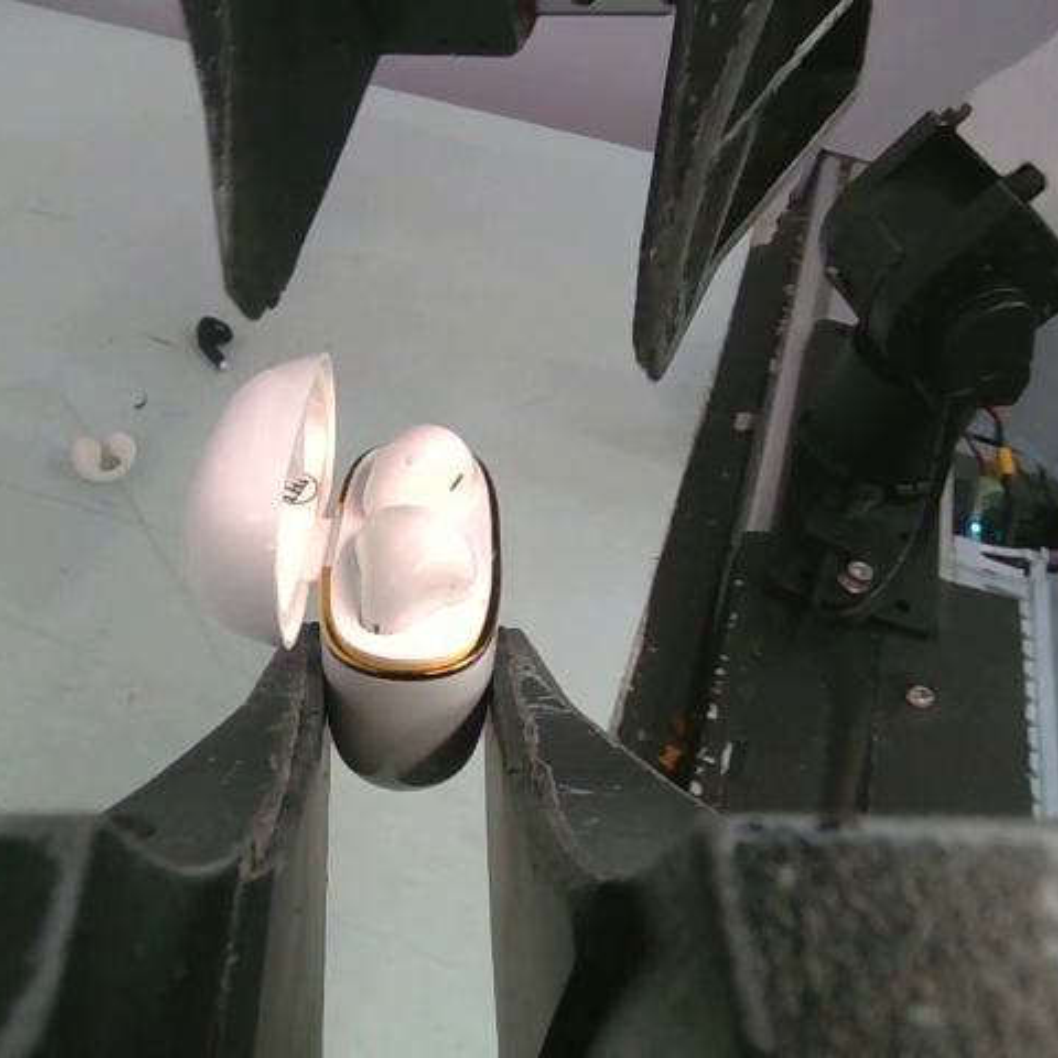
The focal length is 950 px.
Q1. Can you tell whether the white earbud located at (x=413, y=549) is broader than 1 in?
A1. no

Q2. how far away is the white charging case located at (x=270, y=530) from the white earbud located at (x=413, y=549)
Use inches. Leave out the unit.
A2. 0.7

